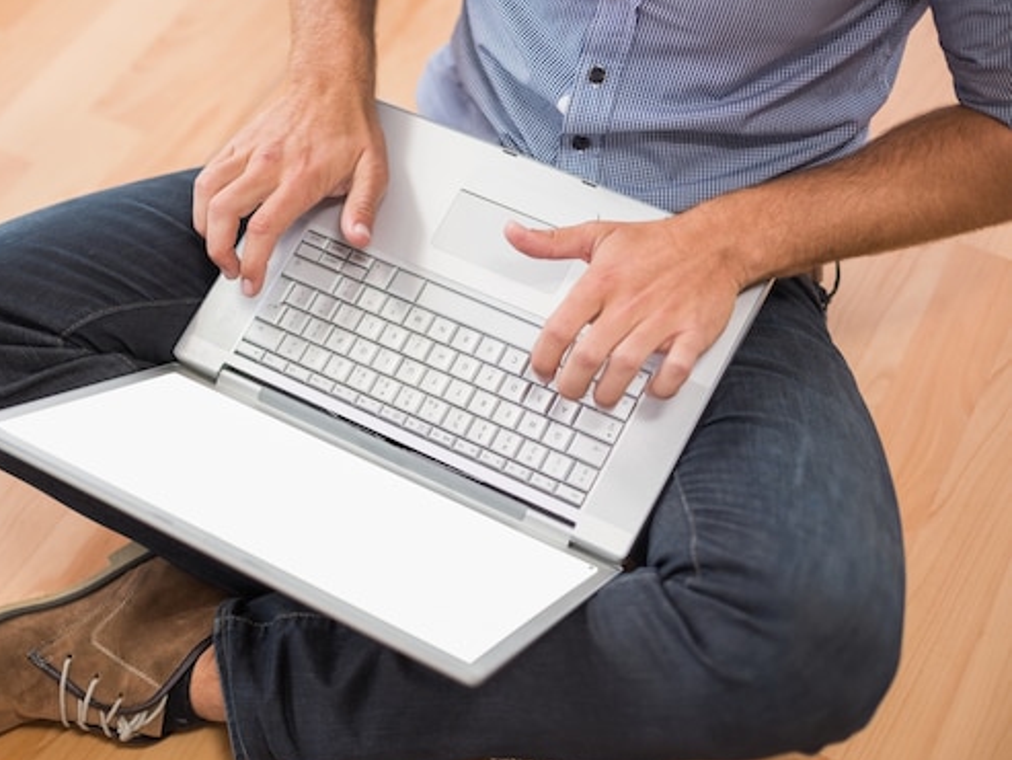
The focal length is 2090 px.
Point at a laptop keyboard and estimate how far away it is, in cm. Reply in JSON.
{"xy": [432, 372], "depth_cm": 125.6}
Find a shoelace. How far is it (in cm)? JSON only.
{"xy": [105, 717], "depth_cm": 135.1}
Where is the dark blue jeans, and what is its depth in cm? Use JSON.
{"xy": [600, 682], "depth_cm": 122.5}
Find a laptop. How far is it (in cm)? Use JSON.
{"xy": [395, 420], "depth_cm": 125.3}
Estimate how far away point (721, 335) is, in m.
1.236
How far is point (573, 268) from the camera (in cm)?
126.5
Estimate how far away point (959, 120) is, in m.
1.255
